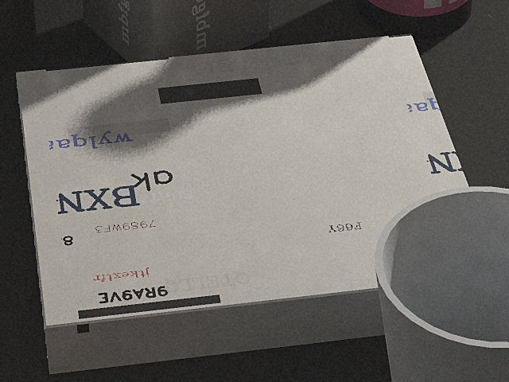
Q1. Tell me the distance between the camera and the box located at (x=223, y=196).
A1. 83.6cm.

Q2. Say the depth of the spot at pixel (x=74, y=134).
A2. 86.8cm.

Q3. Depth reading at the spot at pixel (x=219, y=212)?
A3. 82.8cm.

